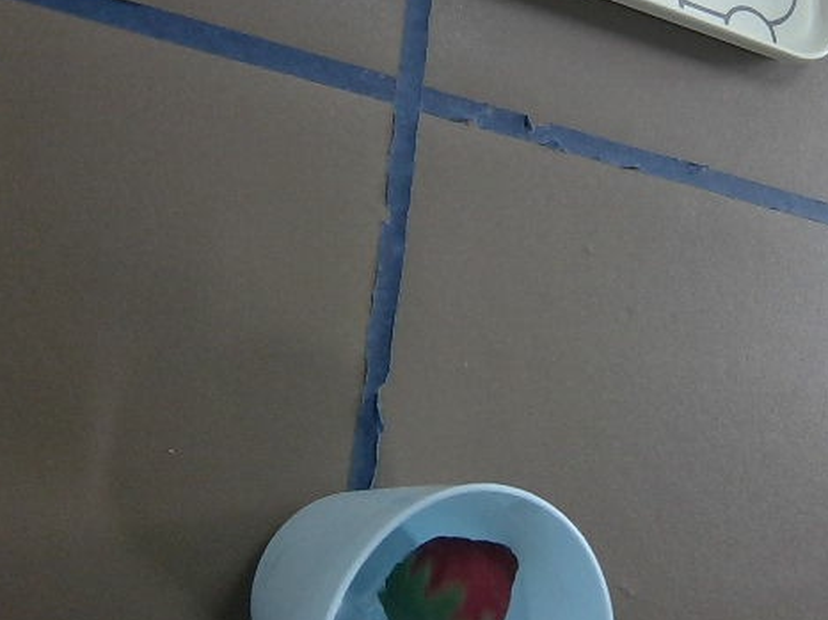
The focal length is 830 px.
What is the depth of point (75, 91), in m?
0.240
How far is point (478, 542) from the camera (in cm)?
22.9
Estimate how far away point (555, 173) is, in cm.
31.3
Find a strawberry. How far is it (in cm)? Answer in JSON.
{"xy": [445, 597], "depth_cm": 22.4}
